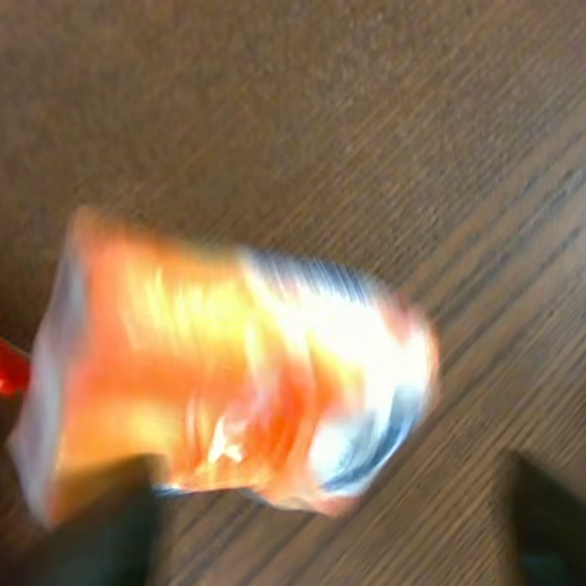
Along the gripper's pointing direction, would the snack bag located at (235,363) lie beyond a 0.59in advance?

Yes.

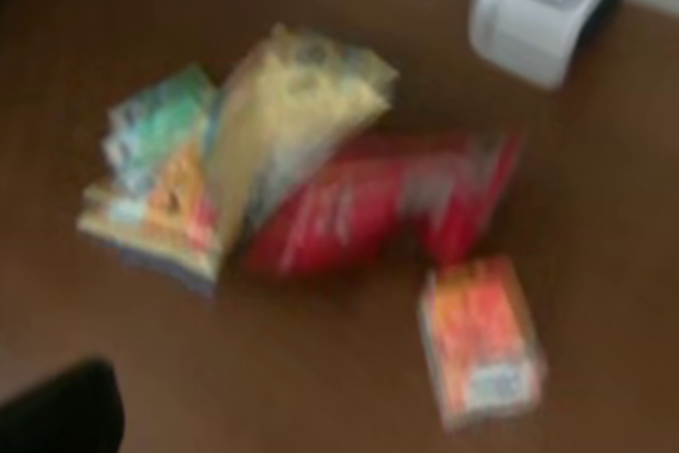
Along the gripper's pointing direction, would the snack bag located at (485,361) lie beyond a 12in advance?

No.

